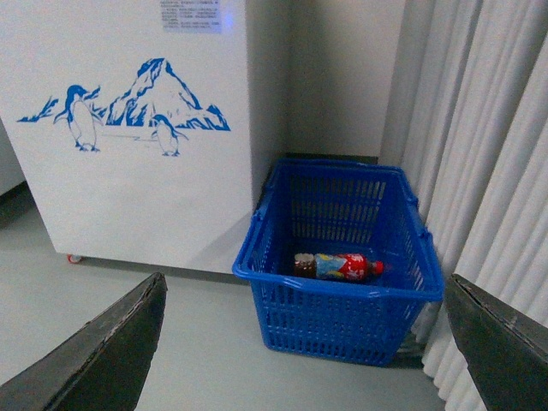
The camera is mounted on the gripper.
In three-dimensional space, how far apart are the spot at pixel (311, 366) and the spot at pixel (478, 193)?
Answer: 46.1 centimeters.
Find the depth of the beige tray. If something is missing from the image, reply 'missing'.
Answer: missing
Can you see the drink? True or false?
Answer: True.
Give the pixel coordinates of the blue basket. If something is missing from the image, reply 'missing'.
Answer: (342, 329)
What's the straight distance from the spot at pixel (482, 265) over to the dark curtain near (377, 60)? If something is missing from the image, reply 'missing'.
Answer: missing
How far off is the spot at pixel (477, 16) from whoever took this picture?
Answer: 48.9 centimeters.
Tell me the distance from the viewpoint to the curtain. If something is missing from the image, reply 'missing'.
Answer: 47.1 centimeters.
